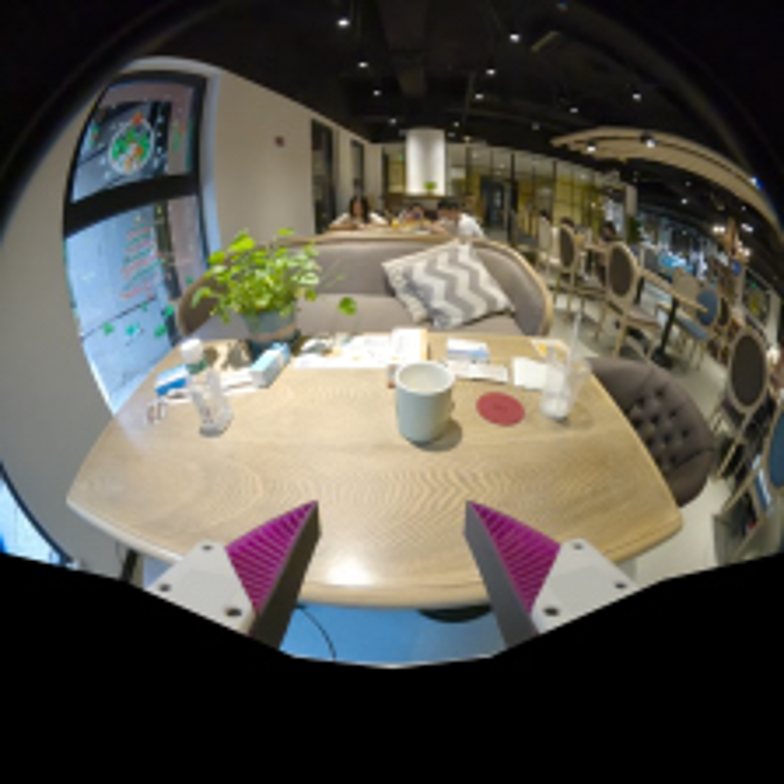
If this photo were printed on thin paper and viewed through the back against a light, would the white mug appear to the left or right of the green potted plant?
left
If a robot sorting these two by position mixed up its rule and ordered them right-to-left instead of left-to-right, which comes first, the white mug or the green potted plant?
the white mug
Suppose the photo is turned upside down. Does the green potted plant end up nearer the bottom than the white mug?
yes
